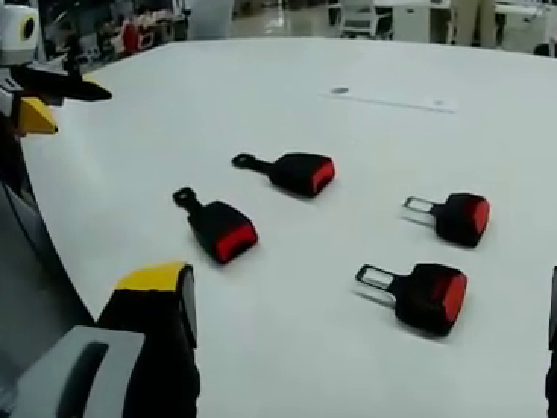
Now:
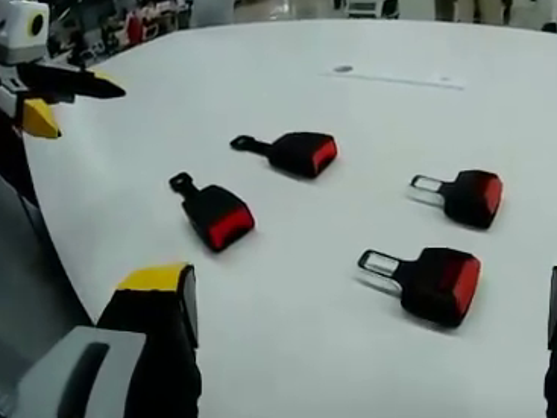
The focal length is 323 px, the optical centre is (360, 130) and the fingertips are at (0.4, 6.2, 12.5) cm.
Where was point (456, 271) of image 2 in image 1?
[445, 285]
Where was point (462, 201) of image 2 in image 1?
[451, 221]
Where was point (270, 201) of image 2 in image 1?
[272, 218]
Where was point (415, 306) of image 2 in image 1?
[409, 316]
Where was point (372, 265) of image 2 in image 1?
[369, 279]
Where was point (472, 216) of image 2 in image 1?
[461, 235]
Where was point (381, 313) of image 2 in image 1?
[377, 323]
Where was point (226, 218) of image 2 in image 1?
[231, 233]
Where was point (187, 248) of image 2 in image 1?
[192, 260]
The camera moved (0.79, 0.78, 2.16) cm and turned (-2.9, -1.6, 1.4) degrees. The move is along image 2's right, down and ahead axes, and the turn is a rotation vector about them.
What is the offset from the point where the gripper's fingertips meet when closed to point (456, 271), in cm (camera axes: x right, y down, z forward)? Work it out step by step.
In image 1: (445, 285)
Lens distortion: too large to triangulate
Estimated depth ≈ 19.5 cm
Right of the camera ≈ 6.4 cm
Down from the camera ≈ 9.4 cm
Offset = (right, down, depth) - fingertips = (6.4, 9.4, 19.5) - (0.4, 6.2, 12.5) = (6.0, 3.2, 7.0) cm
Between the fingers? no
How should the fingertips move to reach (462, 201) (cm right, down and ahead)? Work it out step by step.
In image 1: (451, 221)
Lens distortion: small
Without the rotation = (451, 221) rotated by (2.9, 1.6, -1.4) degrees = (462, 202)
Shift in y = 202 - 201 = 1 px, too small to triangulate
Estimated depth ≈ 26.9 cm
Right of the camera ≈ 8.9 cm
Down from the camera ≈ 6.2 cm
Offset = (right, down, depth) - fingertips = (8.9, 6.2, 26.9) - (0.4, 6.2, 12.5) = (8.5, 0.0, 14.4) cm
Between the fingers? no
